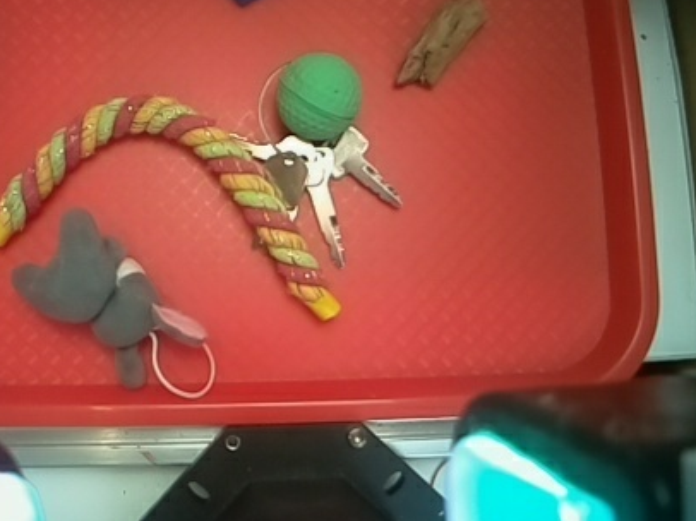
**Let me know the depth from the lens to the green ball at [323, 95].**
26.5 cm.

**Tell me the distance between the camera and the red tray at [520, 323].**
30.2 cm.

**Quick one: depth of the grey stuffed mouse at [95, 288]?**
23.2 cm.

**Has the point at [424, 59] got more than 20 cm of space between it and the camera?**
Yes.

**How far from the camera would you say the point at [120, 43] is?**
27.7 cm.

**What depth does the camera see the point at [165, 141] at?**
27.5 cm.

